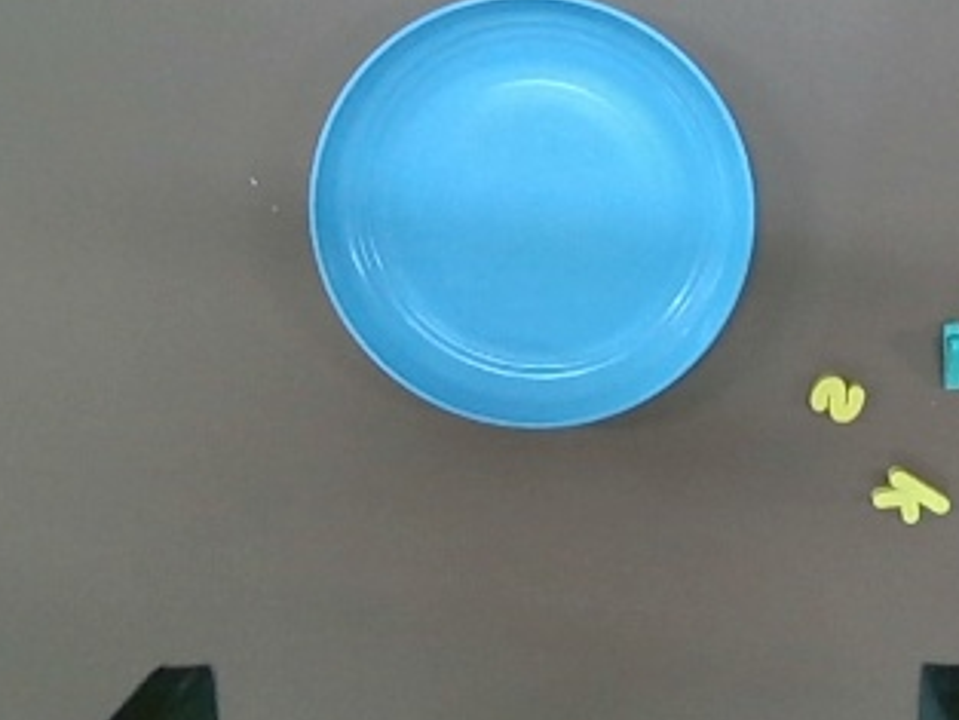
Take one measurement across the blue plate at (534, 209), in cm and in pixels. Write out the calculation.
True span ≈ 19.9 cm
Edge pixels: (310, 209), (755, 209)
Span in pixels = 755 - 310 = 445 px
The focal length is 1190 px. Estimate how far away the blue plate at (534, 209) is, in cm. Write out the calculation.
Distance from the camera = focal length · true span / span in pixels = 1190 · 19.9 / 445 = 53.2 cm
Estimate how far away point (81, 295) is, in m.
0.567
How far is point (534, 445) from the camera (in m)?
0.579
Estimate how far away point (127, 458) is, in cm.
58.4
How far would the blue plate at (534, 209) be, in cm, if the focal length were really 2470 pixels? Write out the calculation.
Distance from the camera = focal length · true span / span in pixels = 2470 · 19.9 / 445 = 110.5 cm
